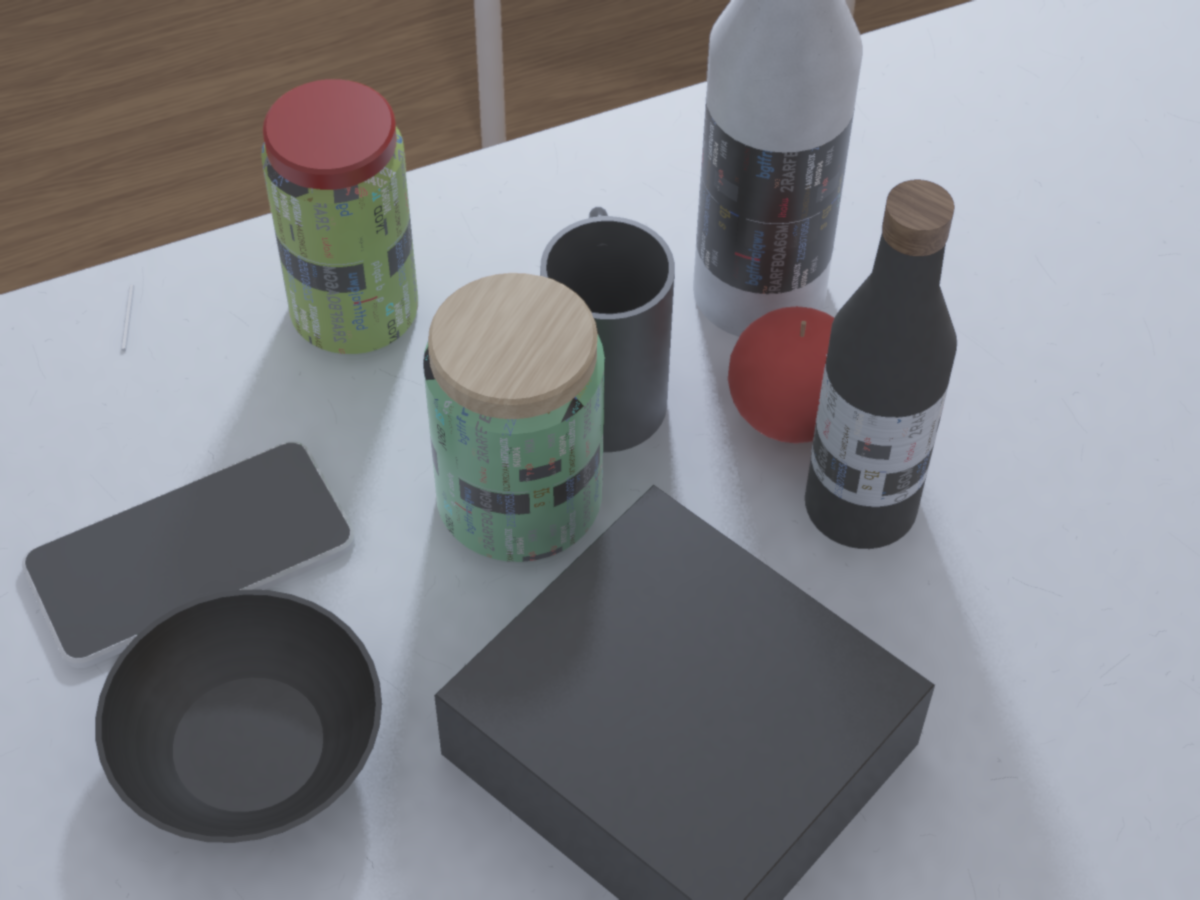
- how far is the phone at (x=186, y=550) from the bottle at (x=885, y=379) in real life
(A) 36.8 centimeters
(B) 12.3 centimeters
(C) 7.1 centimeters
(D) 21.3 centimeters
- (A) 36.8 centimeters
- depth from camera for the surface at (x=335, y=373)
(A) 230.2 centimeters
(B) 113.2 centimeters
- (B) 113.2 centimeters
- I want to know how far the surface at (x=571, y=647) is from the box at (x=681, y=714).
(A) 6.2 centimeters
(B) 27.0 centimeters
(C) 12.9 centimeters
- (A) 6.2 centimeters
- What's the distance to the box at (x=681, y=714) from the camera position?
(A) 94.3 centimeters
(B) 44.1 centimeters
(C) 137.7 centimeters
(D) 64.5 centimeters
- (A) 94.3 centimeters
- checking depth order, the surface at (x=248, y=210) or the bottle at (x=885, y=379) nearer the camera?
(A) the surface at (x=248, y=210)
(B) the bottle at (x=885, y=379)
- (B) the bottle at (x=885, y=379)
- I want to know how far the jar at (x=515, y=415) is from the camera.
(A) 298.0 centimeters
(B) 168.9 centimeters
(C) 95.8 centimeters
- (C) 95.8 centimeters
